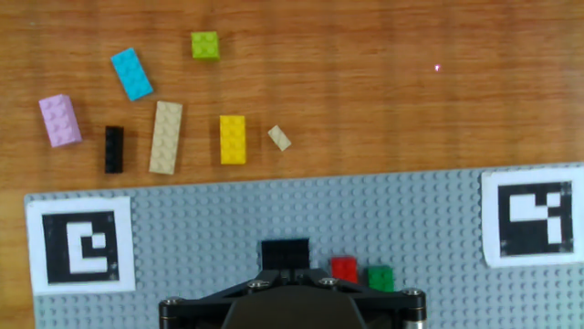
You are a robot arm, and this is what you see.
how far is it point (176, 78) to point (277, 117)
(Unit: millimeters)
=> Approximately 73 mm
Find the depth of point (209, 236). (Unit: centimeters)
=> Approximately 28.4 cm
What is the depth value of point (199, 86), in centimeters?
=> Approximately 28.0 cm
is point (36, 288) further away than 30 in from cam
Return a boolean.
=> False
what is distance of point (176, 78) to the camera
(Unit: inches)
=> Approximately 11.0 in
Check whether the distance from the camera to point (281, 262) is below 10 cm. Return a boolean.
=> False
